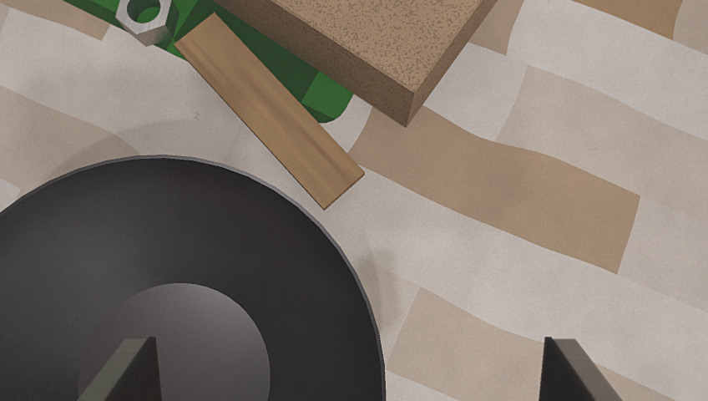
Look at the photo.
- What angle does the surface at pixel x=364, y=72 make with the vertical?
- about 0 deg
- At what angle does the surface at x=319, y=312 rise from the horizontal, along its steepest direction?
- about 38 deg
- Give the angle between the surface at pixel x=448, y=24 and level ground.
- about 0 deg
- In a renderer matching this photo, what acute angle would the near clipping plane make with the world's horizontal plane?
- about 12 deg
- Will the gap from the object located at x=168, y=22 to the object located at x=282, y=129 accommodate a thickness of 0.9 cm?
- nope
